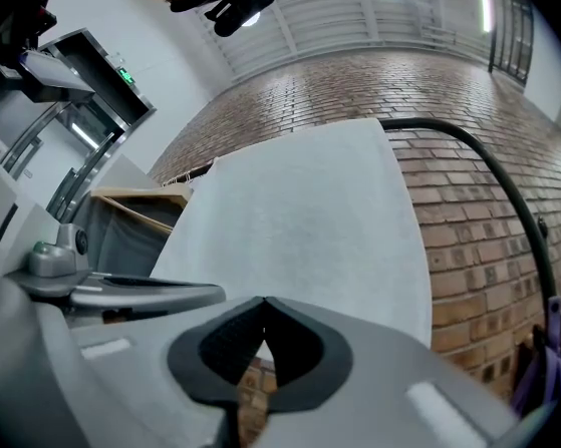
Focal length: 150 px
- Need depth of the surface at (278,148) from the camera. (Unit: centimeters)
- 32.2 centimeters.
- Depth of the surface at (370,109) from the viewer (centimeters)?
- Estimated at 73.2 centimeters.
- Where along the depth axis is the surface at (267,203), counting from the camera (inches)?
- About 10.5 inches.
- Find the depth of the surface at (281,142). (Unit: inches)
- The camera is 12.9 inches from the surface at (281,142).
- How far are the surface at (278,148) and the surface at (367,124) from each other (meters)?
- approx 0.200 meters
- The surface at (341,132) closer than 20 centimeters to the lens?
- no
